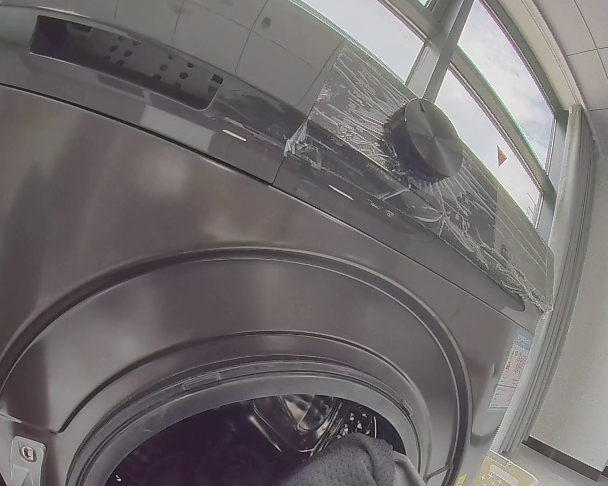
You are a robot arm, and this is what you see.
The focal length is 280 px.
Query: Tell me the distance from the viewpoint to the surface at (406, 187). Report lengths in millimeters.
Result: About 176 millimeters
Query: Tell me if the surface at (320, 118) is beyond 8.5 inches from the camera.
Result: Nope
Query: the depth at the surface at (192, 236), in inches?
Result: About 5.6 inches
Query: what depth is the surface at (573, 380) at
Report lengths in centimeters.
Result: About 125.8 centimeters
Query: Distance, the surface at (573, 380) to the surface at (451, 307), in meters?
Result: About 2.309 meters
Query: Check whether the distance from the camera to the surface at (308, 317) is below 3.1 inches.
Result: Nope
